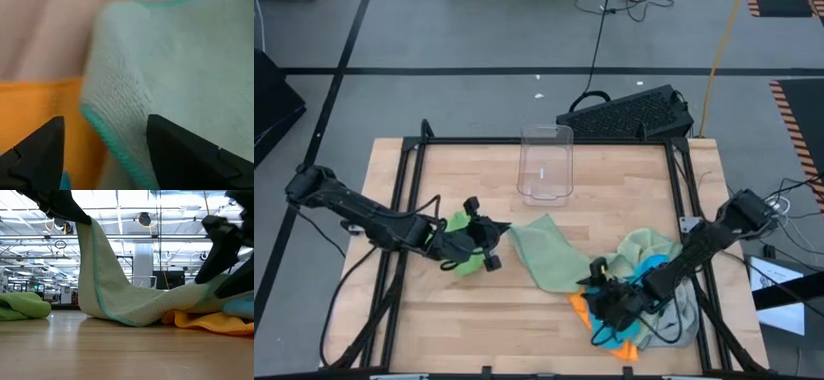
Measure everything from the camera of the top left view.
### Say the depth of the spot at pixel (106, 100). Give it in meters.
Its depth is about 0.117 meters.

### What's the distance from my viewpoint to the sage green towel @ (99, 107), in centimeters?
Somewhere near 11.5 centimeters.

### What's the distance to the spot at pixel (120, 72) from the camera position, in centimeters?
Its depth is about 12.6 centimeters.

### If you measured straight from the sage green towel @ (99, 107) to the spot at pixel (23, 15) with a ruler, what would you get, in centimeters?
Roughly 8.2 centimeters.

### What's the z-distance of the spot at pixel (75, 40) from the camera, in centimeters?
Roughly 17.2 centimeters from the viewpoint.

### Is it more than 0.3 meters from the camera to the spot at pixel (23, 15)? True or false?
false

